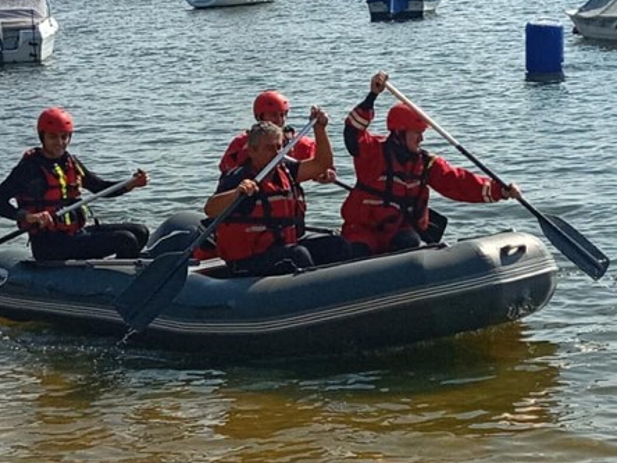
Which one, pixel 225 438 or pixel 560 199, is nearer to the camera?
pixel 225 438

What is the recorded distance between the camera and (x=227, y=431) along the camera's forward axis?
7.76 m

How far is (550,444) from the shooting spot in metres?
7.35

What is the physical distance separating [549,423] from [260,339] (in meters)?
2.01

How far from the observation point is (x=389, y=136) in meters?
9.11

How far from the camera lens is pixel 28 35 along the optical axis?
31428mm

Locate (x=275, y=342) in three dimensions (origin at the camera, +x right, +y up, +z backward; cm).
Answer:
(-21, -70, -874)

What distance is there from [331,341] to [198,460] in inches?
64.4

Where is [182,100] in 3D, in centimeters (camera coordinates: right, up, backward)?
(-210, 218, -2332)

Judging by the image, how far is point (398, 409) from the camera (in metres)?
7.96

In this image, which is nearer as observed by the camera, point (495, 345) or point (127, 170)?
point (495, 345)

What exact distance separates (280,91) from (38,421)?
55.0ft

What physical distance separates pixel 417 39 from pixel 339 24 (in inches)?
287

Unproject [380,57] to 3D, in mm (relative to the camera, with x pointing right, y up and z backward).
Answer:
(1530, 3713, -29662)

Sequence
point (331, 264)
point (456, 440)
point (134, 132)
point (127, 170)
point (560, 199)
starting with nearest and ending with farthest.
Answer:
point (456, 440), point (331, 264), point (560, 199), point (127, 170), point (134, 132)

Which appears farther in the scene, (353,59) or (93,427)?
(353,59)

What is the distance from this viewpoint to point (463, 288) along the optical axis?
27.7ft

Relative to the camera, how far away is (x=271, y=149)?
28.8 feet

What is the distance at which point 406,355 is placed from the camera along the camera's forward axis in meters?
8.80

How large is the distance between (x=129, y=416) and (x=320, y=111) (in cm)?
229

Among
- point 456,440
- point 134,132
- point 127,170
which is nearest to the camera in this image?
point 456,440

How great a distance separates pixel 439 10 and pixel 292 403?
36.9m

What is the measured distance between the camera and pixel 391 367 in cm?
866
